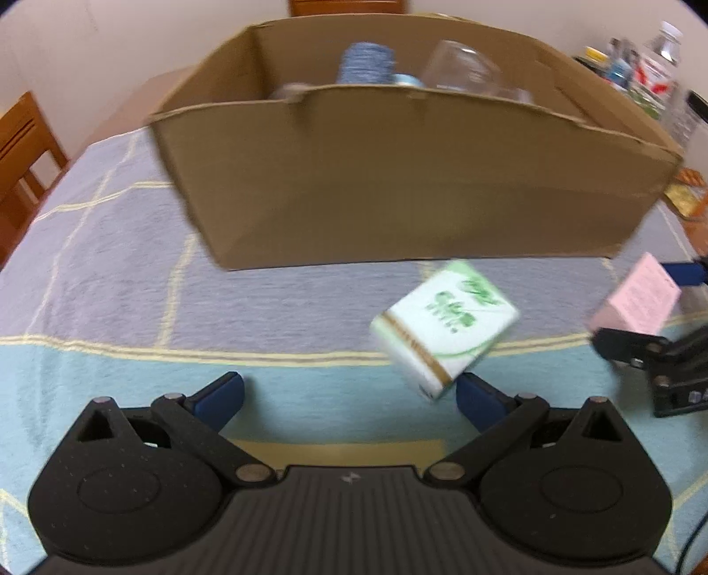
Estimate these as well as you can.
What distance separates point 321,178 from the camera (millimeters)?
139 millimeters.
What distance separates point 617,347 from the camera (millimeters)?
136 millimeters.
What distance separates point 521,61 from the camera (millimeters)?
251 millimeters.
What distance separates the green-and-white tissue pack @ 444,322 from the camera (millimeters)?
148 millimeters.
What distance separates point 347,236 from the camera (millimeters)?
174 millimeters.
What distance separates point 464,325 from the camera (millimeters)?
147 millimeters.
